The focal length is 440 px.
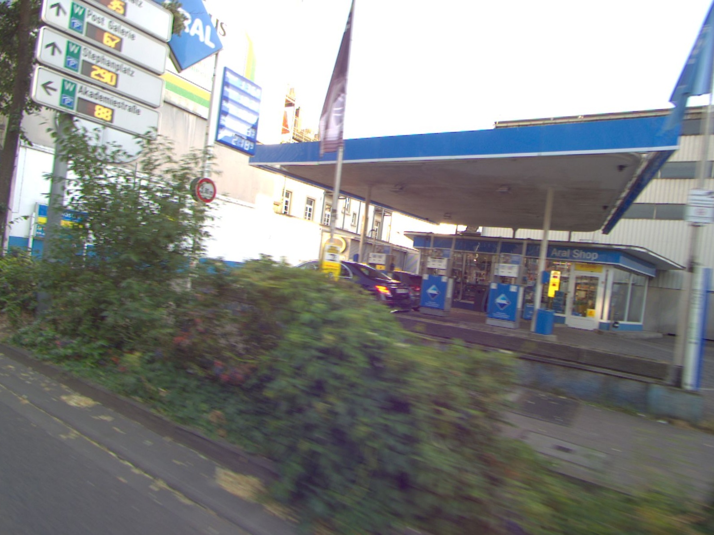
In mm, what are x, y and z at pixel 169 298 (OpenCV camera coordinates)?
(-1987, 325, 4758)

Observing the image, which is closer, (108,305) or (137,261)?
(137,261)

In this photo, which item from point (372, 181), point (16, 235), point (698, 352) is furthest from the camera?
point (16, 235)

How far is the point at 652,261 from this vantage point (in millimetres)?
18642

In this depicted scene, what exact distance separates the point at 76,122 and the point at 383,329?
5151mm

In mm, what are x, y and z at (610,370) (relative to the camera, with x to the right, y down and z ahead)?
(3379, 1322, 5711)

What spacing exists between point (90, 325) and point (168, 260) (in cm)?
116

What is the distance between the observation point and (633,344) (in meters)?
13.8

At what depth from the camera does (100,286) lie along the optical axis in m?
5.58

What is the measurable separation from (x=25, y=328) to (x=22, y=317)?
0.56 m

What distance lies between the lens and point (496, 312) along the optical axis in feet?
39.6

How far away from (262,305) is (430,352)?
3.81 meters

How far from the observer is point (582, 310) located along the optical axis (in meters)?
20.1

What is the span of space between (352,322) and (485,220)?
16736 millimetres

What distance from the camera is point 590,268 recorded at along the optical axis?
56.9ft

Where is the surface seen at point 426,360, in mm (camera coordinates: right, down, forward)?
(1156, 1484, 7185)

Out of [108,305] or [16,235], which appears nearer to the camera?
[108,305]

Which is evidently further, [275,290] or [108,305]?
[108,305]

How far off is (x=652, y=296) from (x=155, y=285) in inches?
962

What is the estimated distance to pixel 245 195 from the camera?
2572 cm

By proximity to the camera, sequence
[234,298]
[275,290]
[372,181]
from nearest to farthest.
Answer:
[275,290] < [234,298] < [372,181]

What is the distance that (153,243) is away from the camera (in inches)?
194

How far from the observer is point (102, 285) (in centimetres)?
497
